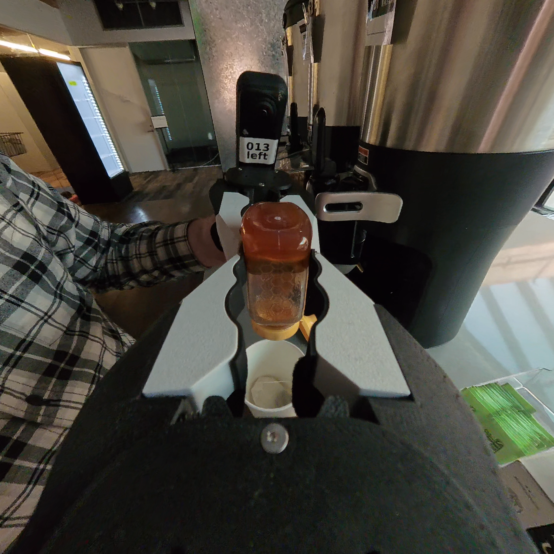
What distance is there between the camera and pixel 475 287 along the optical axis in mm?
339

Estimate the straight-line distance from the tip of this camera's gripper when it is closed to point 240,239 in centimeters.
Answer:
3.5

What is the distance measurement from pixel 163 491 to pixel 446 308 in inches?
16.27

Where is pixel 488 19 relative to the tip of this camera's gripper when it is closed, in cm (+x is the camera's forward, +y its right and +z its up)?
(2.9, 16.5, 18.6)

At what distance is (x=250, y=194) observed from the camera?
229 millimetres

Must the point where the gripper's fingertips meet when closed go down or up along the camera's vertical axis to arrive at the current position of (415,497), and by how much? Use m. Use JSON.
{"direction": "down", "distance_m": 0.054}

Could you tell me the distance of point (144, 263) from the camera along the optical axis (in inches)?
14.28

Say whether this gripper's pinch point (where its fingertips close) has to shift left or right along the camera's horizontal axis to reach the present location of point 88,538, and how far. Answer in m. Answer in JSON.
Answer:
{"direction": "left", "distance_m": 0.031}

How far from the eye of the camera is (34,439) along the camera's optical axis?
7.62 inches

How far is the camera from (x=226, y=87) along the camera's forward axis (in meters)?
1.066

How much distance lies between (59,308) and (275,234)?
259 millimetres

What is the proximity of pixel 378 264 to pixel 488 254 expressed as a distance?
16.7cm

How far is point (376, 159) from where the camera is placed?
0.289m

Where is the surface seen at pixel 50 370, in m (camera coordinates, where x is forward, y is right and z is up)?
(0.216, -0.211, -0.087)

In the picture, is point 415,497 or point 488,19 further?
point 488,19

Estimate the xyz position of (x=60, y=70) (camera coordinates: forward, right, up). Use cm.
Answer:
(321.8, -299.4, 285.5)

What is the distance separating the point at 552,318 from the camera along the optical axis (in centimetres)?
43.5

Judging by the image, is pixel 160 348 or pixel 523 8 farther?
pixel 523 8

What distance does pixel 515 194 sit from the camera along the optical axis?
244 mm

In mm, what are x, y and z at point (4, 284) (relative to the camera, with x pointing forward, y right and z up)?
(201, -236, -6)

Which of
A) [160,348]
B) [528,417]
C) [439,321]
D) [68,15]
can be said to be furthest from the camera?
[68,15]

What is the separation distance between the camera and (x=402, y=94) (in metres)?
0.243

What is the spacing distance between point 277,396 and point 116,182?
5.221 metres

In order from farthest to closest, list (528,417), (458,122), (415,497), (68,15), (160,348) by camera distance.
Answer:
1. (68,15)
2. (528,417)
3. (458,122)
4. (160,348)
5. (415,497)

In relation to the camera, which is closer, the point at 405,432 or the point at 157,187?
the point at 405,432

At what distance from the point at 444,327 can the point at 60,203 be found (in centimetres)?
58.7

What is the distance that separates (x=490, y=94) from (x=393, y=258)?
215mm
